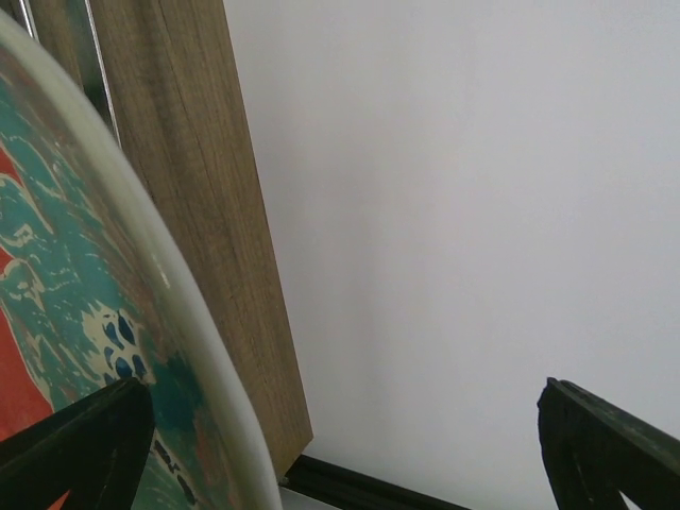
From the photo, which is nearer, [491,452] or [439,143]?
[439,143]

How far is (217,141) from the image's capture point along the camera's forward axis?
1.143ft

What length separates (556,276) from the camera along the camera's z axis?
0.980ft

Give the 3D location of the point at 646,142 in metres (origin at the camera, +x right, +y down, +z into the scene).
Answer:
(0.187, -0.068, 0.249)

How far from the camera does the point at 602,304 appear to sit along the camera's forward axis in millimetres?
290

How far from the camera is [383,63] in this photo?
0.307m

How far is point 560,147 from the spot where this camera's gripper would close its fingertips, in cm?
25.1

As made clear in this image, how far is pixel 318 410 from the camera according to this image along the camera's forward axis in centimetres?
46.7

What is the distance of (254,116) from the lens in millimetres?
376

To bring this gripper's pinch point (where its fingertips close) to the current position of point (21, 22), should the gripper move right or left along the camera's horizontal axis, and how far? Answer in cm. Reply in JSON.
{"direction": "left", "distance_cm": 17.3}

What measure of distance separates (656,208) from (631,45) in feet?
0.325

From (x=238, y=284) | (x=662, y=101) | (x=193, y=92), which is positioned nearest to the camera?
(x=662, y=101)

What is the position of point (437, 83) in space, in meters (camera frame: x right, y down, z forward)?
(0.071, -0.122, 0.294)

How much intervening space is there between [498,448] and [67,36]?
449mm

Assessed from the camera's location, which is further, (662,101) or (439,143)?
(439,143)

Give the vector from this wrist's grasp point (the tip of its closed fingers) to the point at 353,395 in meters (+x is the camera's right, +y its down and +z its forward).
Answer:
(0.014, 0.113, 0.338)

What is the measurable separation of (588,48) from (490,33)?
0.059m

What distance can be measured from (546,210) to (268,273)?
252mm

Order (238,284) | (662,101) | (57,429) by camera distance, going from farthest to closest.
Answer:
1. (238,284)
2. (662,101)
3. (57,429)

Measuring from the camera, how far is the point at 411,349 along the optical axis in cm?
38.0

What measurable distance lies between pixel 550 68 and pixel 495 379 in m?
0.241

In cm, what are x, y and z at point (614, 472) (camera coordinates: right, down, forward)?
(4.7, 3.7, 6.9)

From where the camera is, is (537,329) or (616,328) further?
(537,329)

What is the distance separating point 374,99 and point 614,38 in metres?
0.156

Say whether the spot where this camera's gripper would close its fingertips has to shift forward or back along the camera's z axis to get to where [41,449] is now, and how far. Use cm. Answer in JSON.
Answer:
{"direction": "back", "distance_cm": 3.3}

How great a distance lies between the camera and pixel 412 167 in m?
0.323

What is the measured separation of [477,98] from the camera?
0.935 ft
